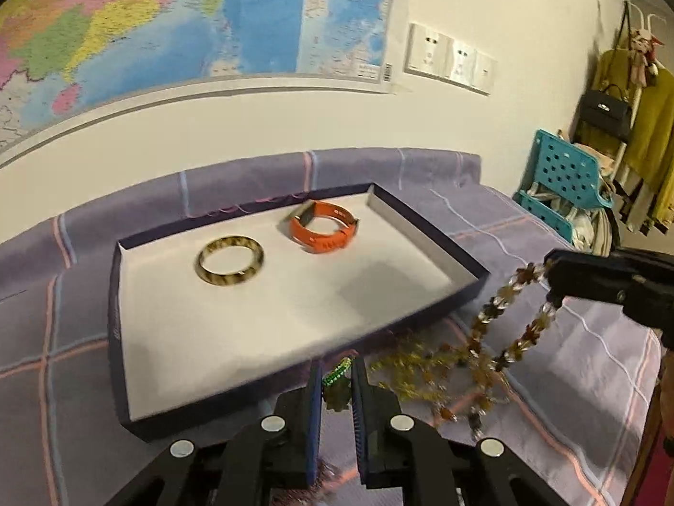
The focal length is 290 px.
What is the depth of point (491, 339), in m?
0.230
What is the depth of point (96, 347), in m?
0.173
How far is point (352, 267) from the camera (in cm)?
27.1
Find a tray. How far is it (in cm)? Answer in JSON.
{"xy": [195, 352], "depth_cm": 19.0}
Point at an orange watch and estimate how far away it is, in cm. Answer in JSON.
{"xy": [321, 243], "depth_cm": 27.1}
